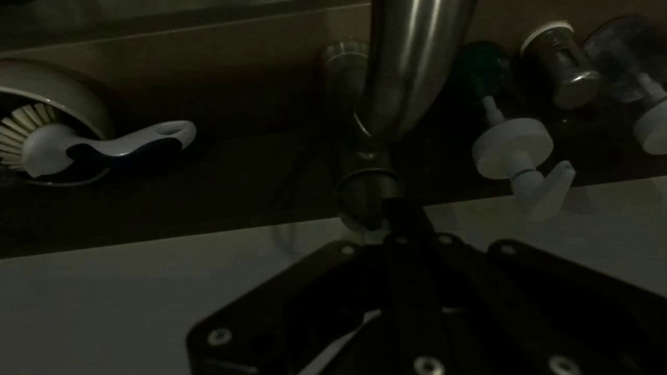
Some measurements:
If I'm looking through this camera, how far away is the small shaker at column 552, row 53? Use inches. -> roughly 12.9 inches
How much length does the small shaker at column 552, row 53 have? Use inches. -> roughly 3.1 inches
